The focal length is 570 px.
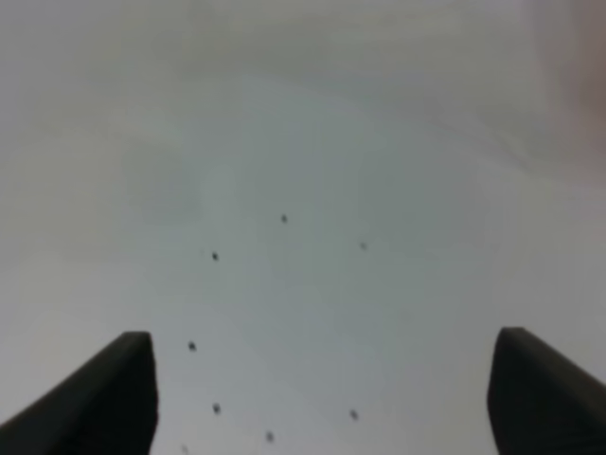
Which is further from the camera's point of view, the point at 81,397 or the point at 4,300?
the point at 4,300

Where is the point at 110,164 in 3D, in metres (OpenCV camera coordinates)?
(-0.085, -0.029, 0.248)

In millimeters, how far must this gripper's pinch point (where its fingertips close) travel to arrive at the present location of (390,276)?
110

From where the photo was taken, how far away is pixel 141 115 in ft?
0.806

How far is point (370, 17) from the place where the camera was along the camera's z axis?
0.757 feet

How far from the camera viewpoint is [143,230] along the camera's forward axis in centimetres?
24.5

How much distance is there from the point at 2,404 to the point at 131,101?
0.139m

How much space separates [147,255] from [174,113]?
0.061 m

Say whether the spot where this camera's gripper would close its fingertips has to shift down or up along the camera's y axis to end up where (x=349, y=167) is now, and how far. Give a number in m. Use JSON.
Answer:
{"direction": "up", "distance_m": 0.056}

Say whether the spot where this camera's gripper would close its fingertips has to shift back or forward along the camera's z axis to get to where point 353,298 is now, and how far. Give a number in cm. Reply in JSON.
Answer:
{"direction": "forward", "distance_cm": 10.8}

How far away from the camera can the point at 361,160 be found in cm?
23.1

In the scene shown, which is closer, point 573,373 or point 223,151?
point 573,373

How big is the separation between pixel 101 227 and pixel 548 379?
200 mm

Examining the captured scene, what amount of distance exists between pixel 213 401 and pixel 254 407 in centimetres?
1.7

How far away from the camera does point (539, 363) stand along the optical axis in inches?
4.07

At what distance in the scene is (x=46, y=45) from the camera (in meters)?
0.250

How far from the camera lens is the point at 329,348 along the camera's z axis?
0.763ft

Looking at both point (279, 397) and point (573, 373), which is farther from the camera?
point (279, 397)

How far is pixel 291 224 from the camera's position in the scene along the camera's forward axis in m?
0.236

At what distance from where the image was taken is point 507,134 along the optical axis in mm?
223

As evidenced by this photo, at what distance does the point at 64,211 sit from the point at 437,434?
0.180m

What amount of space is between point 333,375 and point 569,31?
161 millimetres

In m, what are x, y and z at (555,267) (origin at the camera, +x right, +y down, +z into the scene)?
(0.093, 0.014, 0.219)

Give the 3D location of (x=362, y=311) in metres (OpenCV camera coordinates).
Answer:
(0.022, 0.032, 0.231)

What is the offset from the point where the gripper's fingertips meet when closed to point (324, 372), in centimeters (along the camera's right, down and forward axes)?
(0.3, 2.7, 10.9)
